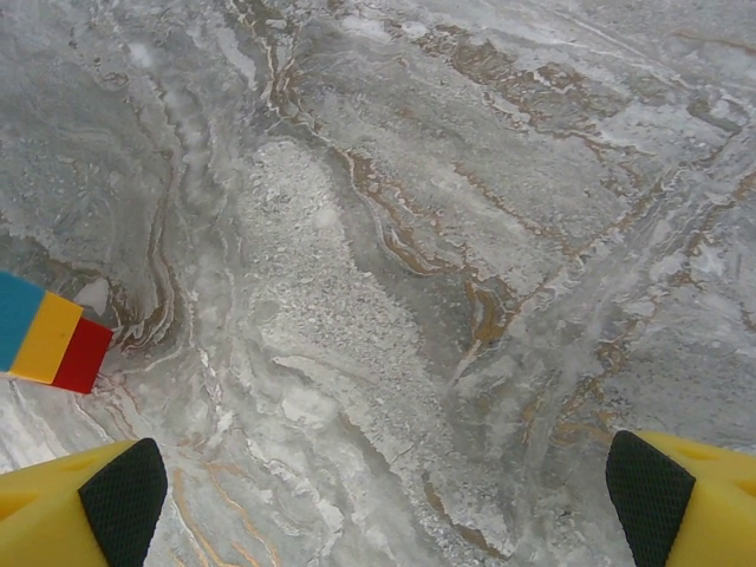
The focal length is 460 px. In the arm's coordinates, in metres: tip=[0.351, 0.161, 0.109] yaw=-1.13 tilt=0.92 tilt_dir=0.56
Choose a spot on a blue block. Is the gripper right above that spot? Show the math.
Blue block: pixel (21, 298)
Going straight down, the gripper lands at: (425, 484)
Offset right in the image ~ -0.147 m
Offset up in the image ~ 0.067 m
Image right, in the arm's axes = (cos(yaw), sin(yaw)) = (cos(-1.13), sin(-1.13)) = (0.427, -0.904)
Image up, in the arm's axes = (-sin(yaw), cos(yaw)) = (0.904, 0.427)
Move = offset right * image right + offset up * image up = -0.147 * (0.427, -0.904) + 0.067 * (0.904, 0.427) = (-0.002, 0.161) m
Target = tip + move = (0.351, 0.161) + (-0.002, 0.161) = (0.349, 0.322) m
Length of the move = sqrt((-0.002)**2 + 0.161**2) = 0.161 m
Lined up (within 0.02 m)? 0.161 >= 0.02, so no
